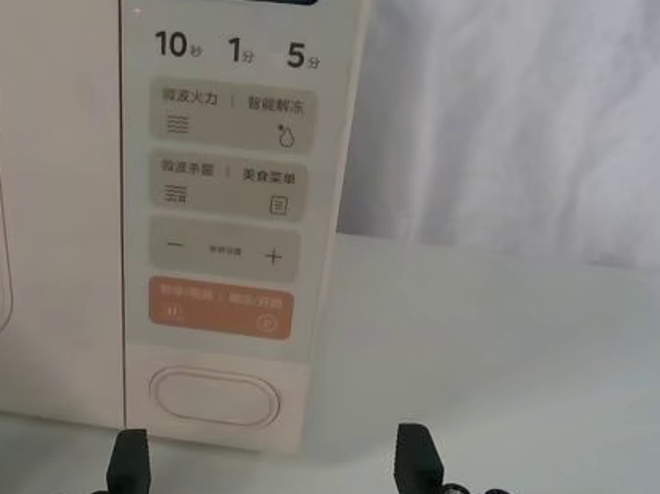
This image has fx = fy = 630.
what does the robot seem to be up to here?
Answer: it looks like the gripper is approaching a microwave, maybe to press a button or open it.
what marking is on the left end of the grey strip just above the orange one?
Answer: there's a minus sign on the left end of that strip.
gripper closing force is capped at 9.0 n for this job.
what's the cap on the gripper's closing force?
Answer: 9.0 n
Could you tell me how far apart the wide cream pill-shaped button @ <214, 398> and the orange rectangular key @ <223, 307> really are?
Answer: Approximately 48 millimeters.
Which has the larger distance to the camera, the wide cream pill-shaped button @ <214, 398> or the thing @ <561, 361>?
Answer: The thing @ <561, 361> sits farther back.
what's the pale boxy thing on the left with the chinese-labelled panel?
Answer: it's a microwave oven with its control panel facing the camera.
